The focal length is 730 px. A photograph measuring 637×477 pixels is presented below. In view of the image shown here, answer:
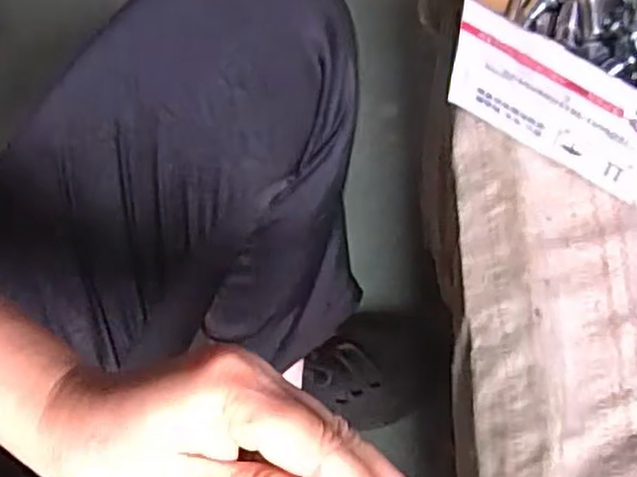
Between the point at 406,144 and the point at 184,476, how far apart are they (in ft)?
2.114

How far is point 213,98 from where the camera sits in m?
0.388

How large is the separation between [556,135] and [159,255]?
0.232 meters

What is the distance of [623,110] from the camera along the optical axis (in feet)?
1.220

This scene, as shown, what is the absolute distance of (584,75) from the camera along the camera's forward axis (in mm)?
376

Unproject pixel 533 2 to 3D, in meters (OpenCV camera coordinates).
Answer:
(0.125, -0.135, 0.455)

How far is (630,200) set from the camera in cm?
42.3

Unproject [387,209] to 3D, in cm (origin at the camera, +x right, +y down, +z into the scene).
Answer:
(7.5, -2.7, 81.6)

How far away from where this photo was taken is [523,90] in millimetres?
412

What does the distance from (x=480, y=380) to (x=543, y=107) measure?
0.152 m

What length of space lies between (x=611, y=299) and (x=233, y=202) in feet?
0.703

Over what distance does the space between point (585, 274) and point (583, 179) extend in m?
0.060

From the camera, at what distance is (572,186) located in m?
0.435

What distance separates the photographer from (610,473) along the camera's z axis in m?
0.356

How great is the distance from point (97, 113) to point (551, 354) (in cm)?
27.6

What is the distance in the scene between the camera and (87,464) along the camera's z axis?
0.774 ft

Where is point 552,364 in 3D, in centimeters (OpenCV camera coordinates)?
(12.3, 6.8, 38.3)

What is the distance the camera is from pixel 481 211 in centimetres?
44.1
